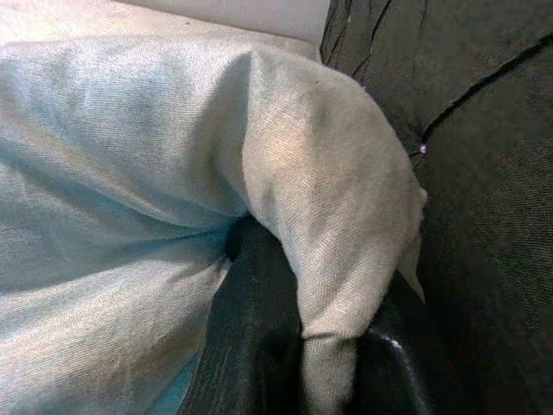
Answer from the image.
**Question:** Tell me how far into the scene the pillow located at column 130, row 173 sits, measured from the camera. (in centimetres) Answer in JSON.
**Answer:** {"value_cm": 7.7}

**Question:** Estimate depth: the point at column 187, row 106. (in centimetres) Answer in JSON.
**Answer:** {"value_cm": 6.7}

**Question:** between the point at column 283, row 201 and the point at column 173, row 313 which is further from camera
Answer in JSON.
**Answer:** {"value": "point at column 173, row 313"}

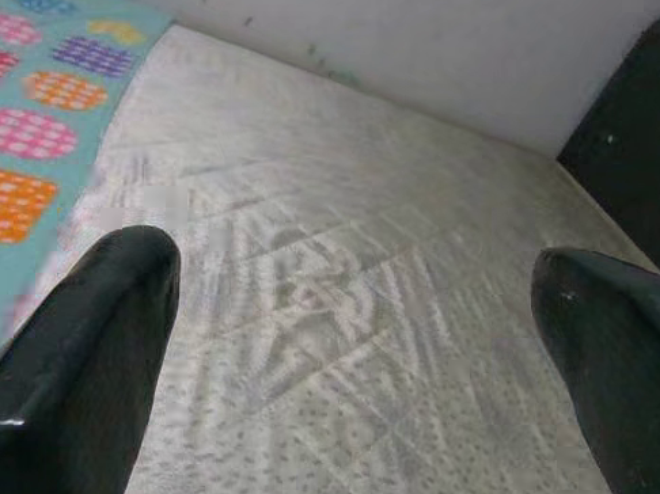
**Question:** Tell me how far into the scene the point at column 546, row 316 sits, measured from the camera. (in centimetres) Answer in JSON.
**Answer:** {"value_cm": 9.8}

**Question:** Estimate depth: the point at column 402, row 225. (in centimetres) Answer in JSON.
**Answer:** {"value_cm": 97.1}

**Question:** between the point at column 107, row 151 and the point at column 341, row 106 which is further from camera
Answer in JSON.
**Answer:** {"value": "point at column 341, row 106"}

